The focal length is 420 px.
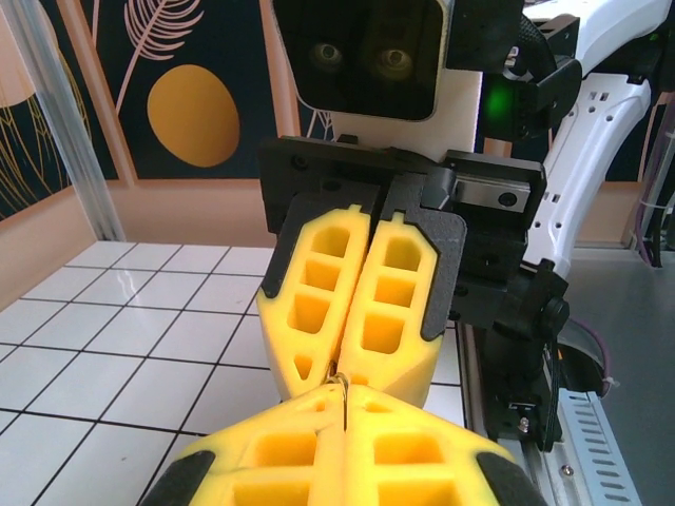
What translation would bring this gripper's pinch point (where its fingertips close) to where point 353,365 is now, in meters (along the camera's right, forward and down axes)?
(0.003, 0.013, -0.006)

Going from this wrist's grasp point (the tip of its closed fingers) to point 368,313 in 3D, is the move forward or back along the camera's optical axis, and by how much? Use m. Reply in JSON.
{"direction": "forward", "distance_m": 0.019}

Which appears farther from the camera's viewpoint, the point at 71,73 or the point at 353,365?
the point at 71,73

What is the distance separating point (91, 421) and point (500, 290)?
1.596 feet

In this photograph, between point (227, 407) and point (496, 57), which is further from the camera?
point (227, 407)

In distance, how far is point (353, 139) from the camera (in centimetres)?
15.4

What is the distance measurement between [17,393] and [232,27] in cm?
59.8

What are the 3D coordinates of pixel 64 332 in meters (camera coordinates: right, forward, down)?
(-0.393, 0.601, 0.112)

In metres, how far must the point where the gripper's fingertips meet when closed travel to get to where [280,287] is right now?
0.040

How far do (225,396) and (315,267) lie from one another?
0.411 metres

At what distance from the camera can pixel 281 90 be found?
69.8cm

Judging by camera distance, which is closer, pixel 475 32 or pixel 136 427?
pixel 475 32

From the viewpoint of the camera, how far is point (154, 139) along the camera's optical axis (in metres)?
0.785

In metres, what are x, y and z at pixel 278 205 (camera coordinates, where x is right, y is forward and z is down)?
(-0.022, 0.162, -0.019)

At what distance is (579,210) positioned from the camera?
397 millimetres

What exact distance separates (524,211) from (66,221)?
894 millimetres

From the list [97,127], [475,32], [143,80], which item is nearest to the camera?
[475,32]

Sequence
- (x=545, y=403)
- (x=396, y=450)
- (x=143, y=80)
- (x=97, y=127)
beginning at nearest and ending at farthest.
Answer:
(x=396, y=450)
(x=545, y=403)
(x=143, y=80)
(x=97, y=127)

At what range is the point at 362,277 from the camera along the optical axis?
4.67 inches

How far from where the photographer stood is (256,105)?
719 mm

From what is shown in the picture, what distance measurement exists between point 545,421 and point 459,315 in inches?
12.42

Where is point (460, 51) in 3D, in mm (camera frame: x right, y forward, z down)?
(32, 106, -52)

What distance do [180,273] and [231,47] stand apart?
1.266 feet

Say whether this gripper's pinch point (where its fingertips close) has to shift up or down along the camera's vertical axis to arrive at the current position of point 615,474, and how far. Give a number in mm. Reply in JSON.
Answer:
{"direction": "down", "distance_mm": 165}

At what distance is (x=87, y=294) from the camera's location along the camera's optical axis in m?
0.681

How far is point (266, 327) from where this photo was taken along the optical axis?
0.114 metres

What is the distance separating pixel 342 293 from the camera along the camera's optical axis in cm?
11.6
